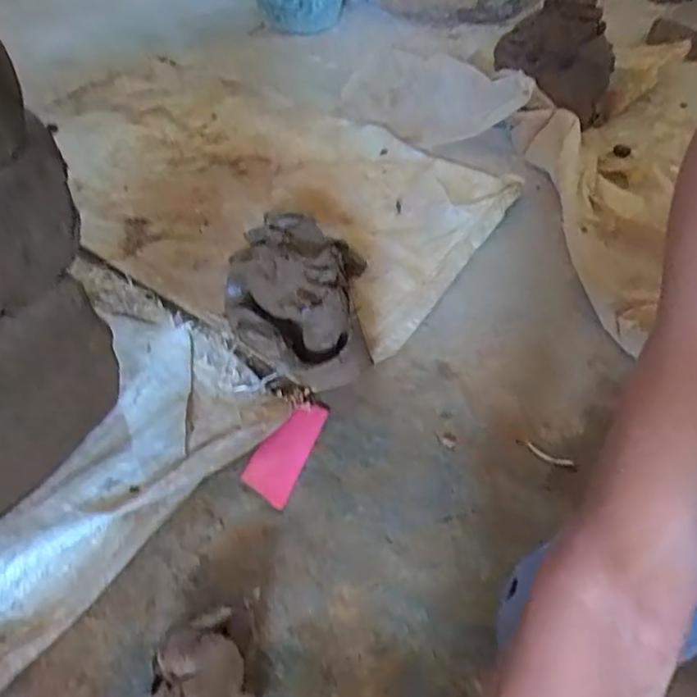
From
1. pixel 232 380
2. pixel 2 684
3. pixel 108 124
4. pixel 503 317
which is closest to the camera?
pixel 2 684

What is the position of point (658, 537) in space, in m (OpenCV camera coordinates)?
(0.134, 0.082, 0.257)

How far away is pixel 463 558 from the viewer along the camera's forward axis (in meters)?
0.50

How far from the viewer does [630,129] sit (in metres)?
0.99

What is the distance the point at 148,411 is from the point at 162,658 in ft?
0.78

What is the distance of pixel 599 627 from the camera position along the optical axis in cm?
30.0

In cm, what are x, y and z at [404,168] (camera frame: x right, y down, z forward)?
(8.1, -26.0, 86.0)

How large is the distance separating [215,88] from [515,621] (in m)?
0.94

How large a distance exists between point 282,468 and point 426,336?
0.752 feet

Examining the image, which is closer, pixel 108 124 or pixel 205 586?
pixel 205 586

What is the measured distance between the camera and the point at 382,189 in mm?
828

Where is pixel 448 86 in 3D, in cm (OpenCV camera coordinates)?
(15.3, -40.2, 91.2)

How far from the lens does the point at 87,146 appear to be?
34.42 inches

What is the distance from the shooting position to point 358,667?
447 millimetres

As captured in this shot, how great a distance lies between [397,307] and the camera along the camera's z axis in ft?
2.26

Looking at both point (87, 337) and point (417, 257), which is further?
point (417, 257)

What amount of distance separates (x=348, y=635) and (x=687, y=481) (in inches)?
12.17

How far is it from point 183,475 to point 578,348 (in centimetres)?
43.3

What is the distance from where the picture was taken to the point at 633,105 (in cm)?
99.5

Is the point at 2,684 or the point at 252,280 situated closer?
the point at 2,684

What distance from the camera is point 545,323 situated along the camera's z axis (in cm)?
67.6

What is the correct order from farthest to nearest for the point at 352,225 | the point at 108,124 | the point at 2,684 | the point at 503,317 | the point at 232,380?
the point at 108,124
the point at 352,225
the point at 503,317
the point at 232,380
the point at 2,684

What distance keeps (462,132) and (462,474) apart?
559 millimetres
